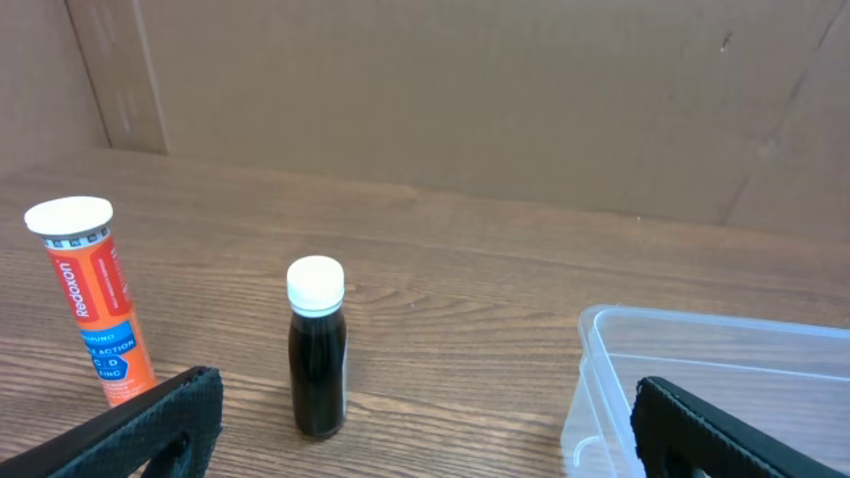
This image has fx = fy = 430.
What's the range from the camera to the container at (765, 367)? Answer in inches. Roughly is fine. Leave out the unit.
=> 10
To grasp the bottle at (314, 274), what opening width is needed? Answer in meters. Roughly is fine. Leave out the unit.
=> 0.03
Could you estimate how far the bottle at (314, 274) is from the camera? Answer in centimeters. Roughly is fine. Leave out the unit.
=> 23
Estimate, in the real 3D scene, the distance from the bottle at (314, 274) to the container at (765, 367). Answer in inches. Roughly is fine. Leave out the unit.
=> 11
